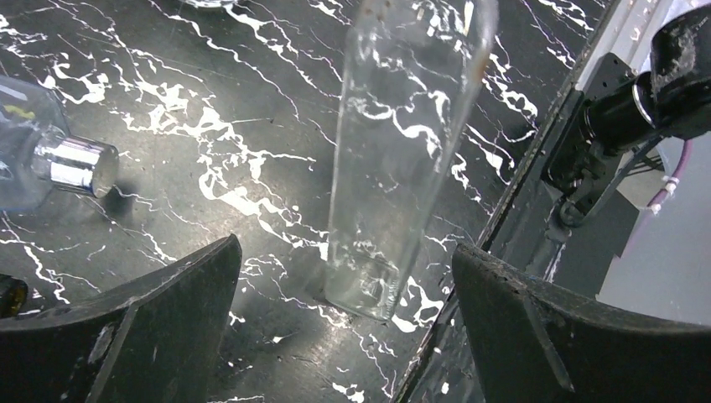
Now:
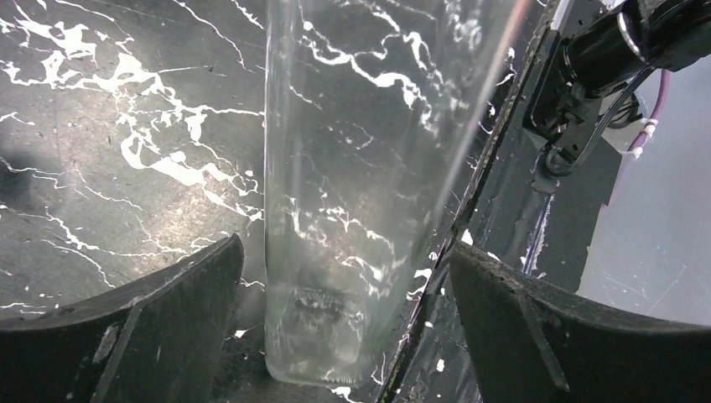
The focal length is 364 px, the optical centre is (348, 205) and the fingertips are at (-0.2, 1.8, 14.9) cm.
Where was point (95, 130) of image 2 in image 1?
[181, 167]
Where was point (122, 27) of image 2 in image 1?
[208, 86]
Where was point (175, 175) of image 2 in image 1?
[237, 206]
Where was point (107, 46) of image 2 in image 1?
[196, 101]
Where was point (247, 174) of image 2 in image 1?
[294, 208]
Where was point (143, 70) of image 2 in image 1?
[220, 120]
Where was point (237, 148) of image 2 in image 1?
[287, 186]
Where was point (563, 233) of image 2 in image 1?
[572, 280]
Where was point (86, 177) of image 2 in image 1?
[172, 203]
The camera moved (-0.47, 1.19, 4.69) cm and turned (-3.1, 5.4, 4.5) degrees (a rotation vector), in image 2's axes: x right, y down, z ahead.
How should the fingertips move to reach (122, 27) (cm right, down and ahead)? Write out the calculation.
In image 1: (208, 86)
Lens distortion: small
Corrected for the turn = (208, 86) rotated by (3.1, -5.4, -4.5) degrees = (153, 72)
Shift in y = 72 − 27 = 45 px
Pixels from centre = 72 − 205 = -133 px
Depth = (focal length × move down − pixels from centre × move ahead) / shift = (364 × 1.19 − (-133) × 4.69) / 45 = (433.16 − (-623.77)) / 45 = 1056.93 / 45 = 23.5 cm
Right of the camera ≈ -14.8 cm
Down from the camera ≈ -11.7 cm
Offset = (right, down, depth) − fingertips = (-14.8, -11.7, 23.5) − (-0.2, 1.8, 14.9) = (-14.6, -13.5, 8.6) cm
Is that point where the fingertips would close? no
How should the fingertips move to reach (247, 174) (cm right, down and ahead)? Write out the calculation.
In image 1: (294, 208)
Lens distortion: small
Corrected for the turn = (294, 208) rotated by (3.1, -5.4, -4.5) degrees = (258, 194)
Shift in y = 194 − 174 = 20 px
Pixels from centre = 194 − 205 = -11 px
Depth = (focal length × move down − pixels from centre × move ahead) / shift = (364 × 1.19 − (-11) × 4.69) / 20 = (433.16 − (-51.59)) / 20 = 484.75 / 20 = 24.2 cm
Right of the camera = (x − centre x) × depth / focal length = (247 − 348) × 24.2 / 364 = -6.7 cm
Down from the camera = (y − centre y) × depth / focal length = (174 − 205) × 24.2 / 364 = -2.1 cm
Offset = (right, down, depth) − fingertips = (-6.7, -2.1, 24.2) − (-0.2, 1.8, 14.9) = (-6.5, -3.9, 9.3) cm
Is that point where the fingertips would close? no
